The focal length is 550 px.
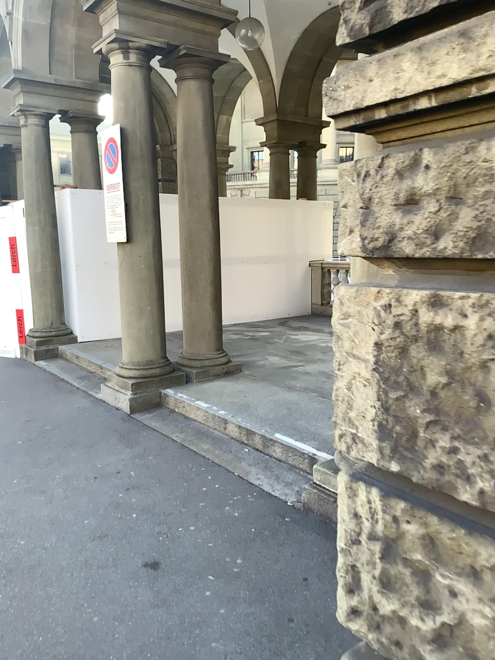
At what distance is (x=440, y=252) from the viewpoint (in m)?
1.16

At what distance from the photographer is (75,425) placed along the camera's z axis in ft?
15.3

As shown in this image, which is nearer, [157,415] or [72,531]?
[72,531]

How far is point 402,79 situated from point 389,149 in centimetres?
16

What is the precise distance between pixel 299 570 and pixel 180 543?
2.05ft

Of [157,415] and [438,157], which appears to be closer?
[438,157]

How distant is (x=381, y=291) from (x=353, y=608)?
0.88 meters

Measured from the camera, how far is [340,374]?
1426 millimetres

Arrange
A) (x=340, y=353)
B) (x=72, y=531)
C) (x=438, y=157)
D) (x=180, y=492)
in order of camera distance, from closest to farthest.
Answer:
(x=438, y=157) < (x=340, y=353) < (x=72, y=531) < (x=180, y=492)

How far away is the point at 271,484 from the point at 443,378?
7.93 feet

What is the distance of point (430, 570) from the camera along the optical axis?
128 cm

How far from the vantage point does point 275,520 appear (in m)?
2.99

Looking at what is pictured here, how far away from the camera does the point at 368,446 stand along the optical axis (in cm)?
139

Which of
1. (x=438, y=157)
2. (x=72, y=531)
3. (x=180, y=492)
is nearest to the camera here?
(x=438, y=157)

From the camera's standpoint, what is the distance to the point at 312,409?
13.9ft

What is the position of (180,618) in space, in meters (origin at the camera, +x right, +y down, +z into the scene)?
(-0.27, 1.20, 2.21)

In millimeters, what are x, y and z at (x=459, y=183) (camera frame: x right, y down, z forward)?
(432, -284, 1113)

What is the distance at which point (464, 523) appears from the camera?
1200mm

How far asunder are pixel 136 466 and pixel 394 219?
9.85ft

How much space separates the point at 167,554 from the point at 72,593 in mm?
473

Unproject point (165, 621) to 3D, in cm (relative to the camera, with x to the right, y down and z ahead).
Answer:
(-33, 120, 220)

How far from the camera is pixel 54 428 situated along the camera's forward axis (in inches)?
182

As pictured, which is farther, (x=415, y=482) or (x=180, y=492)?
(x=180, y=492)
